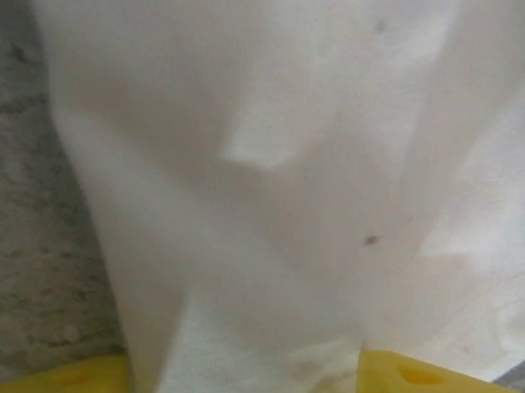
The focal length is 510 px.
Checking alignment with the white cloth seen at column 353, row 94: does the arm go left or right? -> right
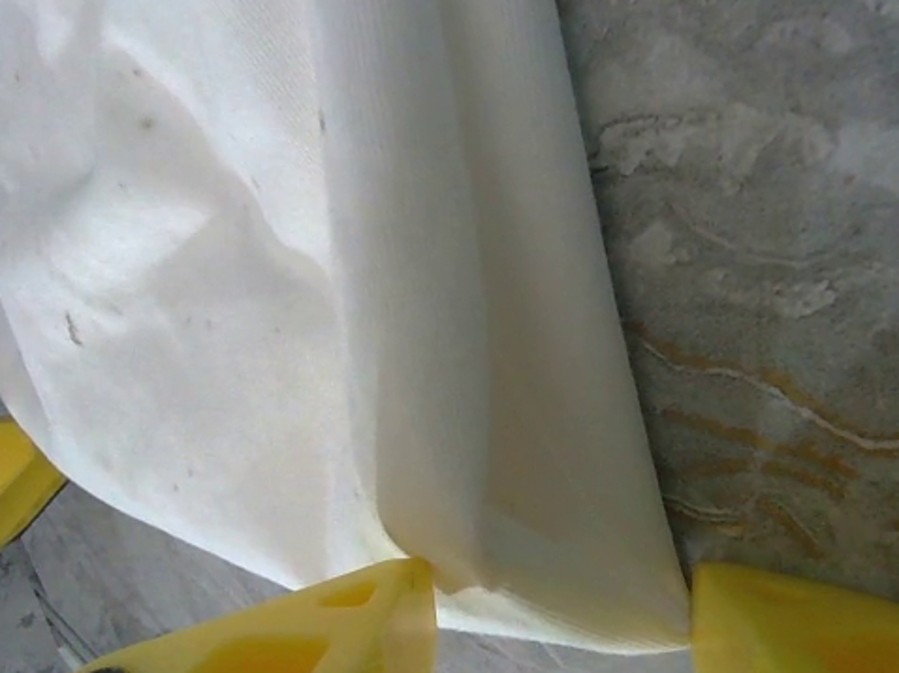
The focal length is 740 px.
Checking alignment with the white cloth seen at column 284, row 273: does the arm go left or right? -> left
